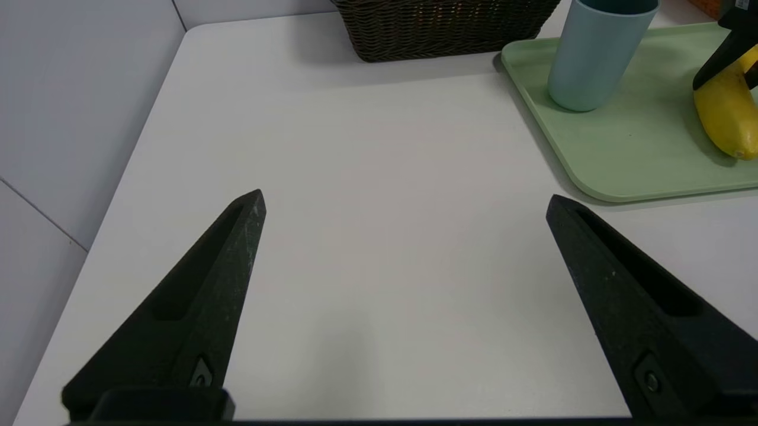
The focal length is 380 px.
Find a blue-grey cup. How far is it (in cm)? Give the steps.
Position in the image: (606, 24)
Edges: (564, 28), (629, 63)
Apparent span = sqrt((629 - 564)^2 + (63 - 28)^2) = 74 px
Real span: about 7.0 cm
Distance from the camera = focal length * real span / apparent span = 380 * 7.0 / 74 = 35.9 cm
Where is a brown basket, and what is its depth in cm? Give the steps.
Position in the image: (398, 28)
Edges: (347, 31), (539, 31)
Apparent span = 539 - 347 = 192 px
Real span: about 24.0 cm
Distance from the camera = focal length * real span / apparent span = 380 * 24.0 / 192 = 47.5 cm
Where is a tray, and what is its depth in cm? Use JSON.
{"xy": [638, 152], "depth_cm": 36.2}
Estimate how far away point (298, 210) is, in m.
0.34
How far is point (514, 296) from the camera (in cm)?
28.1
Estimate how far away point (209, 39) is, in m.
0.56
